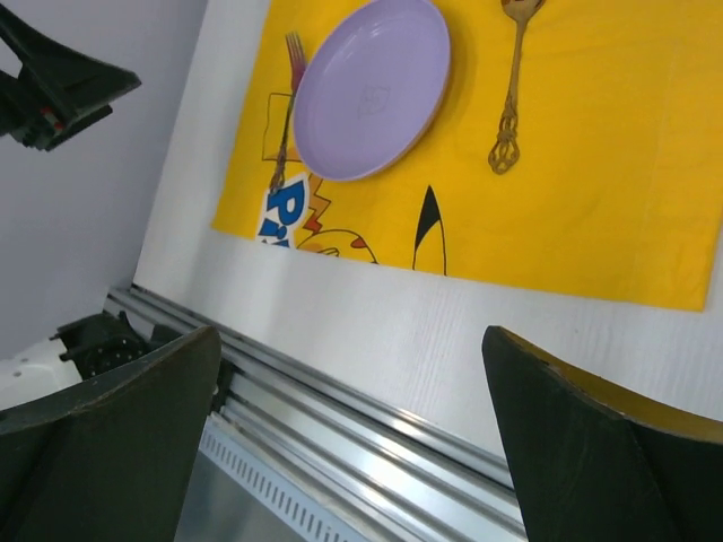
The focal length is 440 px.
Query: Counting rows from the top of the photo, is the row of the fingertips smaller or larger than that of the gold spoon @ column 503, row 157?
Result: The row number is larger for the fingertips.
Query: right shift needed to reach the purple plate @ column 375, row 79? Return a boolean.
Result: True
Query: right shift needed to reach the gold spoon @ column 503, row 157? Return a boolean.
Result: True
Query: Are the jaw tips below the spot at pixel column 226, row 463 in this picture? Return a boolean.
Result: False.
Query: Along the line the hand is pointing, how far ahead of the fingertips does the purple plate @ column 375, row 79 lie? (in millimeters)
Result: About 384 millimeters.
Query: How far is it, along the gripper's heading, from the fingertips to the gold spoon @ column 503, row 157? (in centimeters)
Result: Around 23.0 centimeters to go.
